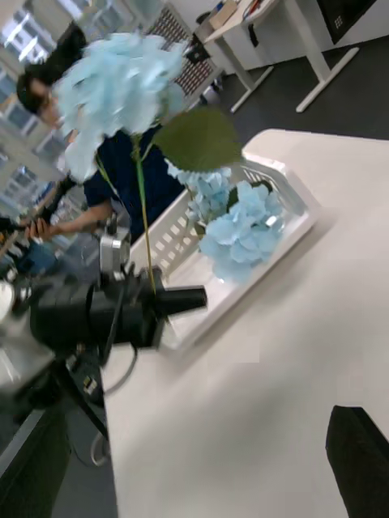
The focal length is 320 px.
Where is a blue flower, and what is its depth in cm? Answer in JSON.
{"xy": [249, 232], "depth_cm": 49.4}
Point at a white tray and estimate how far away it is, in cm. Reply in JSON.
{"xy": [178, 254], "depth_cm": 75.3}
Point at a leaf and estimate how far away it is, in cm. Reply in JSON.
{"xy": [232, 198], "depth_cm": 52.4}
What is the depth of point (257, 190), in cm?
52.3
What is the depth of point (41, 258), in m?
4.04
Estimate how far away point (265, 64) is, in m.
3.28
